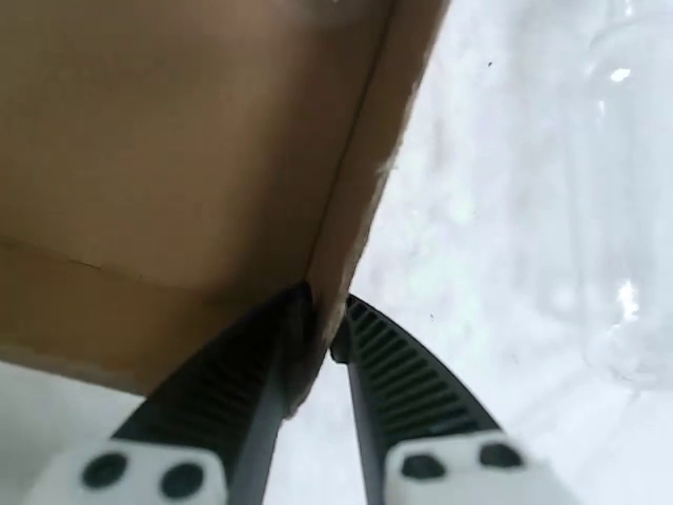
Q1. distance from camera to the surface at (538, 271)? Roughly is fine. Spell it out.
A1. sixteen centimetres

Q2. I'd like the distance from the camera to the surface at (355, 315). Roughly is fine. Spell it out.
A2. twelve centimetres

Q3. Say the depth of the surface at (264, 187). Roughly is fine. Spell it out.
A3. fifteen centimetres

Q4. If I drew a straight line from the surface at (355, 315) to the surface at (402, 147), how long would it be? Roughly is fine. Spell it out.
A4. six centimetres

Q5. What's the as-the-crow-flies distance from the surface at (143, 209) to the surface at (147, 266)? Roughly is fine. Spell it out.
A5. two centimetres

